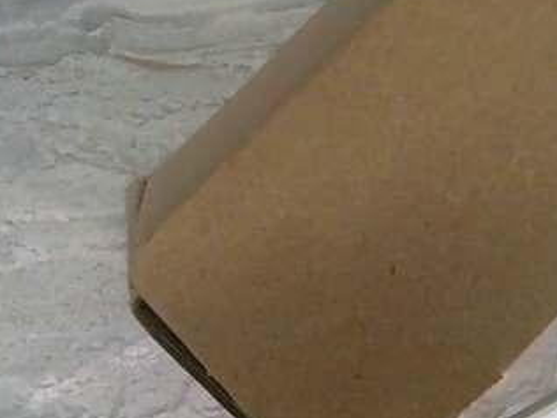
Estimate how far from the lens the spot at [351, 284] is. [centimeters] 7.7 cm, roughly.
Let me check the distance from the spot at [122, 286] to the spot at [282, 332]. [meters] Somewhere around 0.159 m.
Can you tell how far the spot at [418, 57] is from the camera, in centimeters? Roughly 7.7 cm from the viewpoint.
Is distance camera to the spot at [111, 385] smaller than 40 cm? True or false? True
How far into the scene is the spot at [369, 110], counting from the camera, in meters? 0.077 m from the camera.
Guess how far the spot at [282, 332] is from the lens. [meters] Roughly 0.077 m from the viewpoint.
